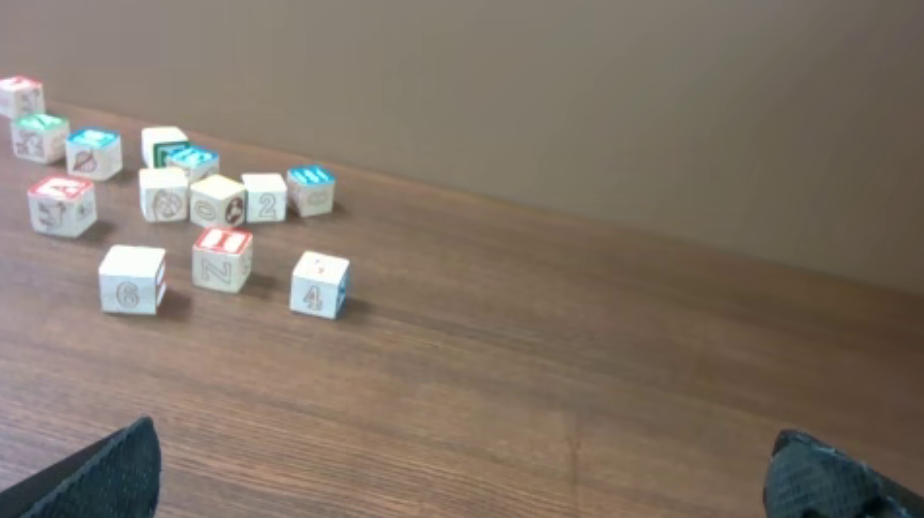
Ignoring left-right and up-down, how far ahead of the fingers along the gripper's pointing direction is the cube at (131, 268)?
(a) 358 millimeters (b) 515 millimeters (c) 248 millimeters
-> c
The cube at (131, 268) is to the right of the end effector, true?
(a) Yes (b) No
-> b
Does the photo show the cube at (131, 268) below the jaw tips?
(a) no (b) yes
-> a
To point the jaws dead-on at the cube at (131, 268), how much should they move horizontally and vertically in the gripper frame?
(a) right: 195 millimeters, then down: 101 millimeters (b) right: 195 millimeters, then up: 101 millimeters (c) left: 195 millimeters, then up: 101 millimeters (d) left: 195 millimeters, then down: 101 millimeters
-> d
